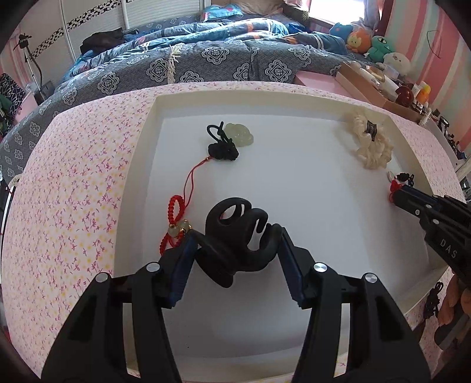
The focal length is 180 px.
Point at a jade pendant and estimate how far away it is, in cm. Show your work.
Pixel: (240, 136)
Endpoints: (227, 122), (249, 145)
Apparent span = √((249 - 227)² + (145 - 122)²) = 32 px
Physical span ≈ 3.2 cm
Distance from the camera = focal length · physical span / apparent span = 180 · 3.2 / 32 = 18.0 cm
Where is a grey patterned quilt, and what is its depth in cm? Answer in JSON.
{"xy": [182, 65], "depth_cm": 43.1}
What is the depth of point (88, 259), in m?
0.112
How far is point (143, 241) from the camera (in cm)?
12.5
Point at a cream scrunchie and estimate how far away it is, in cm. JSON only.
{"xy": [372, 144], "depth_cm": 17.7}
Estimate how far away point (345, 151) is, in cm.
18.3
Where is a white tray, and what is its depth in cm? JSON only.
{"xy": [147, 165], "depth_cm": 15.1}
